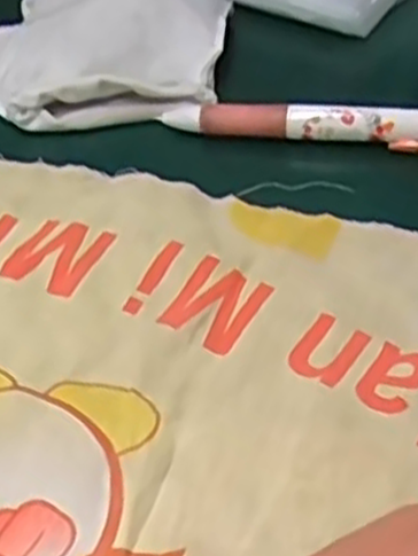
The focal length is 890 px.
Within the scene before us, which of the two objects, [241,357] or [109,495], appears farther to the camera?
[241,357]

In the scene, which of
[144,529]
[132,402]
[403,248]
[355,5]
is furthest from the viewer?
[355,5]

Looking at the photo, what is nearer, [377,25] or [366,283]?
[366,283]

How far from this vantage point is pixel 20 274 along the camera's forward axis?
1.042 ft

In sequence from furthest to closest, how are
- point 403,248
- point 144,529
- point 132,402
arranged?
point 403,248
point 132,402
point 144,529

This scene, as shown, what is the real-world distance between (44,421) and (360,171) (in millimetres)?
156

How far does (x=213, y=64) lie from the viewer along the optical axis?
0.386 m

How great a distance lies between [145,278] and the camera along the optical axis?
311 millimetres

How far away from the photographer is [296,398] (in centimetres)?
27.1

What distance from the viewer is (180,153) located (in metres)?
0.358

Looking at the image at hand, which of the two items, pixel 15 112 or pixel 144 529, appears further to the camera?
pixel 15 112

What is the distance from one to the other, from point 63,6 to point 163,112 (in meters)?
0.083

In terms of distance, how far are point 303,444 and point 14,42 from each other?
24.1 centimetres

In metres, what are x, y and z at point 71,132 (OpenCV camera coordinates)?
(-0.056, -0.060, 0.375)

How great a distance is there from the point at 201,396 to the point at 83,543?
2.24 inches

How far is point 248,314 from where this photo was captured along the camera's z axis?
297 mm

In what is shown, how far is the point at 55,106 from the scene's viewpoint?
37.7cm

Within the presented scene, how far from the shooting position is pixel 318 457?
0.255 m

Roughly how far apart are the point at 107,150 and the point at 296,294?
10.8 cm

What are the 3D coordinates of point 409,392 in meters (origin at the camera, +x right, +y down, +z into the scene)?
(0.061, 0.035, 0.267)

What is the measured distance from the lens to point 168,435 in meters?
0.265

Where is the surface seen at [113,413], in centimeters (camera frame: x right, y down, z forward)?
(-2.9, 4.1, 27.3)

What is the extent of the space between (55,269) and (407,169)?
0.454 feet
